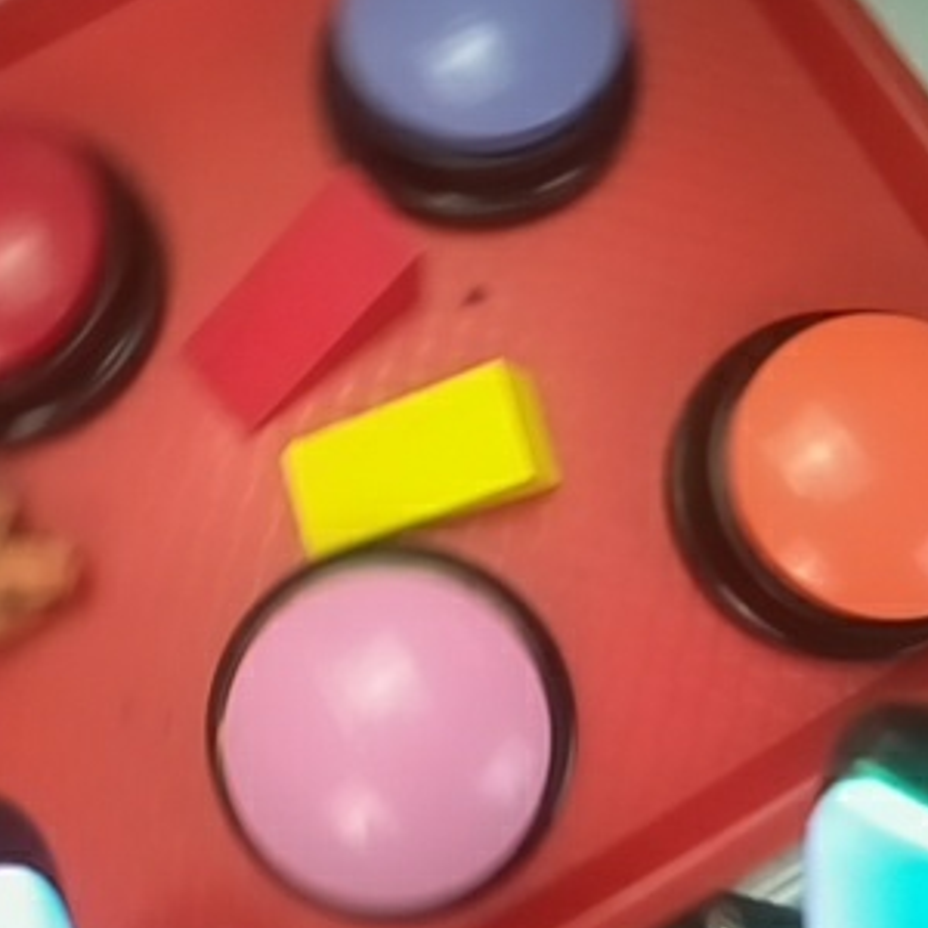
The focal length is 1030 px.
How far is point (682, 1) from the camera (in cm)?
29.0
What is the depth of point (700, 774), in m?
0.250
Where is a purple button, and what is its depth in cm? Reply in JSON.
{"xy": [484, 23], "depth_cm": 24.7}
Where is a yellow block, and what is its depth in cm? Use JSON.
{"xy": [462, 446], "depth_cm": 24.6}
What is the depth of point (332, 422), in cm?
26.7
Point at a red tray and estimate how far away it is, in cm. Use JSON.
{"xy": [787, 184], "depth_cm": 28.0}
